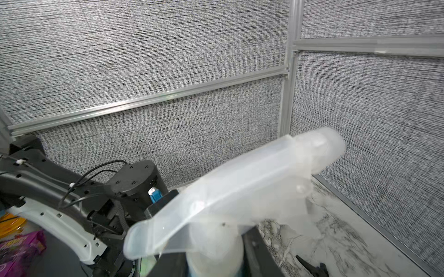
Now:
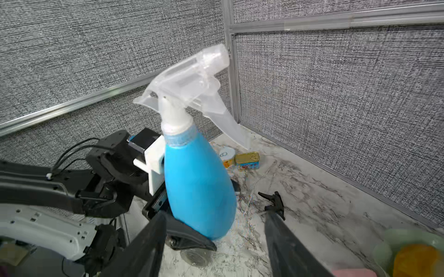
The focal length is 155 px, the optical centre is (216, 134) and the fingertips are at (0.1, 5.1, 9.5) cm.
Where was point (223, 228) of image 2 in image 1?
out of view
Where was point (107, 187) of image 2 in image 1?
[119, 219]
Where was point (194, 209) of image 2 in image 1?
out of view
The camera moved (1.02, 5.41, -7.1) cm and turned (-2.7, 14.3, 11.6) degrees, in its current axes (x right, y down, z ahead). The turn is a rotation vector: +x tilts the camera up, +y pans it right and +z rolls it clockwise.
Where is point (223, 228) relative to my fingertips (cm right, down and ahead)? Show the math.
Match in image 1: out of view, so can't triangulate
Estimated depth ≈ 19.5 cm
Right of the camera ≈ 0.8 cm
Down from the camera ≈ 11.0 cm
Offset = (right, down, depth) - fingertips = (0.8, 11.0, 19.5) - (0.1, 5.1, 9.5) = (0.7, 5.9, 10.0) cm
If I closed now, would that point be between the fingertips? no
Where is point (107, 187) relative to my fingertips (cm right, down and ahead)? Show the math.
Match in image 1: (119, 219)
Lens distortion: small
Without the rotation = (119, 219) rotated by (2.7, -14.3, -11.6) degrees = (82, 250)
Parallax in y = 250 - 187 = 63 px
Pixels from centre = 250 - 134 = 116 px
Depth = (focal length · move down - pixels from centre · move ahead) / parallax = (155 · 5.41 - 116 · (-7.1)) / 63 = (838.55 - (-823.6)) / 63 = 1662.15 / 63 = 26.4 cm
Right of the camera ≈ -18.5 cm
Down from the camera ≈ 8.3 cm
Offset = (right, down, depth) - fingertips = (-18.5, 8.3, 26.4) - (0.1, 5.1, 9.5) = (-18.6, 3.2, 16.9) cm
If I closed now, would that point be between the fingertips? no
